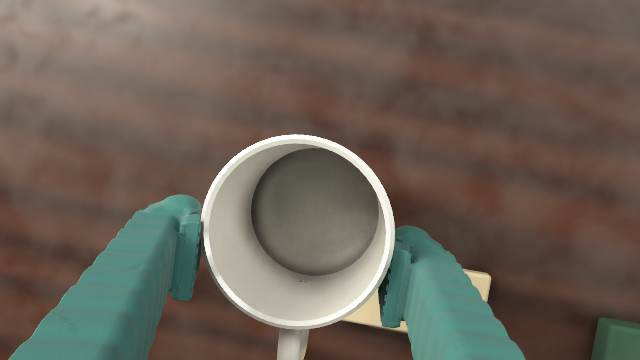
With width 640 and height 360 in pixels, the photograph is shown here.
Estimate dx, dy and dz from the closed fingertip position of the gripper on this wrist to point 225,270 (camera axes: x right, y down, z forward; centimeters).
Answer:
(-3.1, 0.3, -2.1)

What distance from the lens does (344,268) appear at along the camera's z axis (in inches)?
13.87

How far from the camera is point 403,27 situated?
1.464 ft

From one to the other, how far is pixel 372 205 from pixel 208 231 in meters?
0.116

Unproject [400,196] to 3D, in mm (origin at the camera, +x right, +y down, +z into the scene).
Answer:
(63, 13, 451)

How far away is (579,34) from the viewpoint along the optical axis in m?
0.435

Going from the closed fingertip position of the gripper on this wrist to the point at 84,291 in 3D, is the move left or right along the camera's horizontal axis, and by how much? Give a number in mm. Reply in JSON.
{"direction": "left", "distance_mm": 49}

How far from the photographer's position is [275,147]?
0.901 feet

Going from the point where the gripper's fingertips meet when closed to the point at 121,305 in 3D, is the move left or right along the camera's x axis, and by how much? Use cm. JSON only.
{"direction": "left", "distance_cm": 3.8}

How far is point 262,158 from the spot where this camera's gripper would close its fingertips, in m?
0.054

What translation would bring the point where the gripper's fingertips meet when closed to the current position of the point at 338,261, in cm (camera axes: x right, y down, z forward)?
(2.5, 0.9, 5.2)

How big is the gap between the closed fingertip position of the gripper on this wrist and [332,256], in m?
0.057

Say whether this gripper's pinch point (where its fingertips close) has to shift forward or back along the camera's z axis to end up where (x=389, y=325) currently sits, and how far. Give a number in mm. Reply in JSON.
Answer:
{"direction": "back", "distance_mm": 29}

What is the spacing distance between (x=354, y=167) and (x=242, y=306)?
0.118 meters

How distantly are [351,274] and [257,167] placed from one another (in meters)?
0.080

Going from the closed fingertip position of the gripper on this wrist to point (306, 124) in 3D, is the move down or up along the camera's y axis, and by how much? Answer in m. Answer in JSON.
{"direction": "up", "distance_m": 0.084}

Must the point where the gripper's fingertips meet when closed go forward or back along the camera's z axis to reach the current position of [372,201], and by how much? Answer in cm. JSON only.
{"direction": "forward", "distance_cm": 4.9}

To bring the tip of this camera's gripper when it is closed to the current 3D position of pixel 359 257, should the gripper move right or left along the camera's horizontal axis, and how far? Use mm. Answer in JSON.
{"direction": "right", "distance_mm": 38}

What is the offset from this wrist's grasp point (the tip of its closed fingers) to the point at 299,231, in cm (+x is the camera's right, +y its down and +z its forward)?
(0.2, -0.9, 5.3)

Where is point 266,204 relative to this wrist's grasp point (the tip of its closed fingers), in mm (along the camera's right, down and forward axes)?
(-19, -26, 54)
